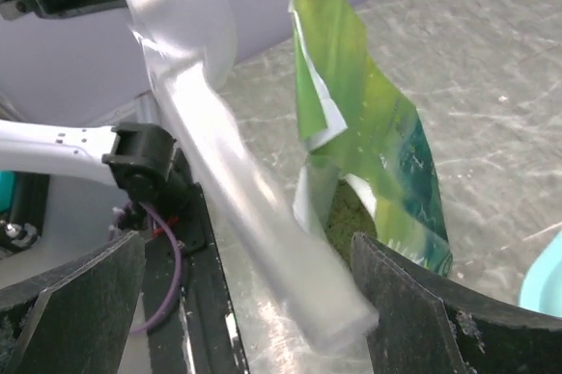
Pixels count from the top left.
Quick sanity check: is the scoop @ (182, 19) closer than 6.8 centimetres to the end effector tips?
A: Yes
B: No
B: No
